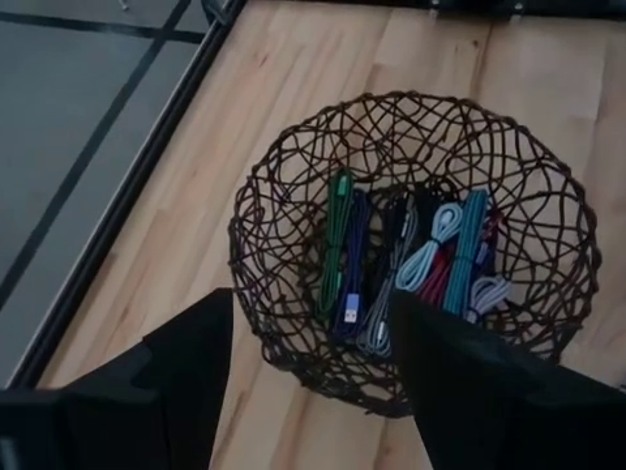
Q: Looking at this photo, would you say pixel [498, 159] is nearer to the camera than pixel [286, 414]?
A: No
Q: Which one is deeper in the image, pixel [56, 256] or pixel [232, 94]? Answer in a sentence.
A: Pixel [56, 256] is further.
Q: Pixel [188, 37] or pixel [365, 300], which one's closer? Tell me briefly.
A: Pixel [365, 300], it seems.
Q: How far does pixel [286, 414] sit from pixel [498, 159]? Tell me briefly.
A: Looks like 14.8 inches.
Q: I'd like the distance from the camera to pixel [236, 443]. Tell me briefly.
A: Around 16.6 inches.
